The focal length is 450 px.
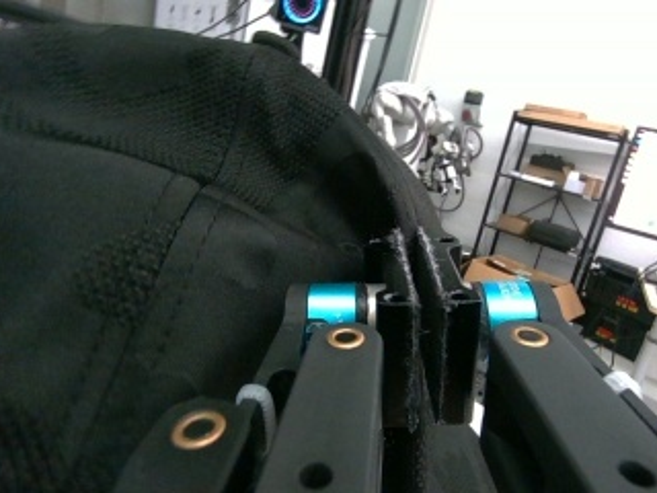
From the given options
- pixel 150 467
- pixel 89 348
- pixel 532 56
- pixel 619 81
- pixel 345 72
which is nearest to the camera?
pixel 150 467

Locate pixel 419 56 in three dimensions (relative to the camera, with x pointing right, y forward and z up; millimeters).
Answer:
(714, 3412, 1476)

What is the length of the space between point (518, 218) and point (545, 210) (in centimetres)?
18.6

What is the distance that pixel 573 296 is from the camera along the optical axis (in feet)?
8.21

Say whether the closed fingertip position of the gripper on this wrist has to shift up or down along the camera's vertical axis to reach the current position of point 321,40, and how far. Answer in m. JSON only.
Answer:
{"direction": "up", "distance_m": 0.633}

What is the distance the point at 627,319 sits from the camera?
92.68 inches

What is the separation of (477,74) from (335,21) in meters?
2.22

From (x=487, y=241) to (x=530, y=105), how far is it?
3.225 feet

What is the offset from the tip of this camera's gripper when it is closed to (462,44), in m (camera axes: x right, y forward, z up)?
(0.972, 3.084, 1.492)

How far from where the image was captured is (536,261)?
2.93 m

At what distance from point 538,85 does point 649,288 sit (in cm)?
199.8

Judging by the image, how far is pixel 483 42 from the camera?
310.0 centimetres

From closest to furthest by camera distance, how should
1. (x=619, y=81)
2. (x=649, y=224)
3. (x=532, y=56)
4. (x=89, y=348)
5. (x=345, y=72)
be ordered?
1. (x=89, y=348)
2. (x=345, y=72)
3. (x=649, y=224)
4. (x=619, y=81)
5. (x=532, y=56)

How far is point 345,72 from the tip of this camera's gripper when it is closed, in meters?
1.34

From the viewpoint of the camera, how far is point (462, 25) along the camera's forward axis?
3179 mm

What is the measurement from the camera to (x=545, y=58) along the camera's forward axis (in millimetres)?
2855

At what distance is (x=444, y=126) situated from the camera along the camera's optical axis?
130.04 inches

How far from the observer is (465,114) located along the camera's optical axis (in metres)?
3.24

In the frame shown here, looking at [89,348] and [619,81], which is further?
[619,81]

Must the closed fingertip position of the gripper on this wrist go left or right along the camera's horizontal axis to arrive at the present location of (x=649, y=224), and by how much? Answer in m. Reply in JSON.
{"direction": "right", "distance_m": 1.116}

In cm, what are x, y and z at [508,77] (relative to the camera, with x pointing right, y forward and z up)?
(125.8, 302.0, 118.5)

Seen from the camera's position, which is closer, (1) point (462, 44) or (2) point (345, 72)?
(2) point (345, 72)

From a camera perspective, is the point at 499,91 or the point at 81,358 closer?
the point at 81,358

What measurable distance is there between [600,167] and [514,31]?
1.10 m

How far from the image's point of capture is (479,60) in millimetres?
3136

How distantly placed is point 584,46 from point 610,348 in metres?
1.88

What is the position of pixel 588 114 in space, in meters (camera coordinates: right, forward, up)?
(1.670, 2.733, 0.852)
